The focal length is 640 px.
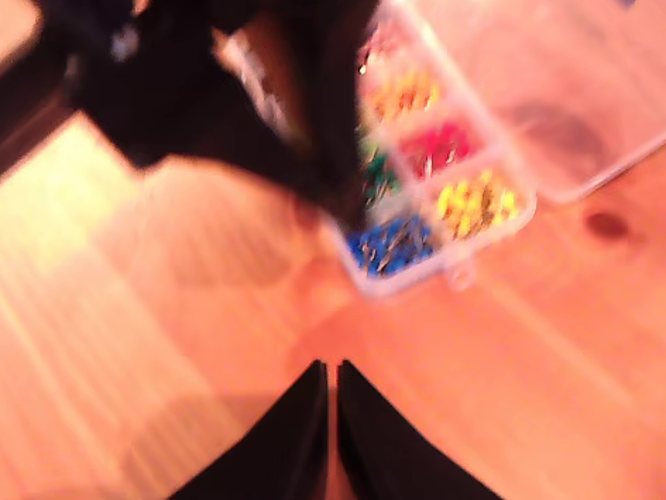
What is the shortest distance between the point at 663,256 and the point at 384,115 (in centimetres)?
10.5

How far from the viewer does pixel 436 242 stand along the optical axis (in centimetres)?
21.2

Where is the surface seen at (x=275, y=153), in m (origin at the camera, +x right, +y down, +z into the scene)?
(-0.014, -0.024, 0.155)

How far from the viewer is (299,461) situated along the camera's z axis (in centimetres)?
9.0

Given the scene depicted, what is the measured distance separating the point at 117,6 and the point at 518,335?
5.93 inches

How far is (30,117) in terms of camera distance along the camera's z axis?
0.435 ft

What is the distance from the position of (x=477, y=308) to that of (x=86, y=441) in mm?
132

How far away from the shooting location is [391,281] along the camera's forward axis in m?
0.201

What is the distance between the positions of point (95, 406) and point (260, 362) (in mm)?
55

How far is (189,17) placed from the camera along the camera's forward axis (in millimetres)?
124

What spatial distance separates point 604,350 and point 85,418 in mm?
165

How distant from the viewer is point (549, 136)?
234 millimetres

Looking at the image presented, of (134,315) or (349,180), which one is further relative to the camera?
(134,315)

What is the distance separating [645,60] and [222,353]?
0.190 meters

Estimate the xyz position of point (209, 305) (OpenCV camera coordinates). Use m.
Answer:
(-0.042, 0.019, 0.217)

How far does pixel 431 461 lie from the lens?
9.0 cm

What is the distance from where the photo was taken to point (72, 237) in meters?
0.233

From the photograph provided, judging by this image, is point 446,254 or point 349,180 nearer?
point 349,180

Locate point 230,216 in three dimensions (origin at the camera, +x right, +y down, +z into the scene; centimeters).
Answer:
(-3.7, -1.2, 23.1)

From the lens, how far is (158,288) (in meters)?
0.221

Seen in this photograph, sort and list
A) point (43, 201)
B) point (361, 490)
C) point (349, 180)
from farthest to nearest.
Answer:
1. point (43, 201)
2. point (349, 180)
3. point (361, 490)

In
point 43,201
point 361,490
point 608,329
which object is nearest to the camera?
point 361,490

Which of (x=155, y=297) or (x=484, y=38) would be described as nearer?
(x=155, y=297)
